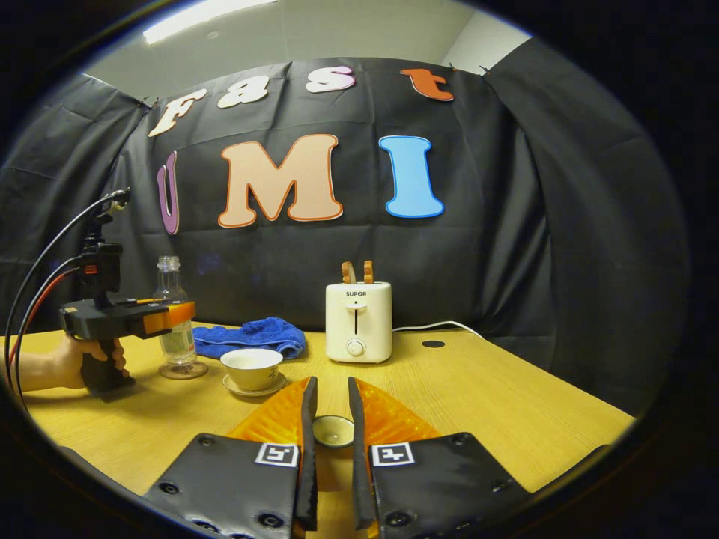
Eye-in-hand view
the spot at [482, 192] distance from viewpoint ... 62.1 centimeters
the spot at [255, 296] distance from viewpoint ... 67.8 centimeters
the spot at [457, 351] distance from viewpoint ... 47.2 centimeters
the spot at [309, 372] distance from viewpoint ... 38.6 centimeters
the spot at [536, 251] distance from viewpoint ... 58.6 centimeters
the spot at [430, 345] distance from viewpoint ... 53.2 centimeters
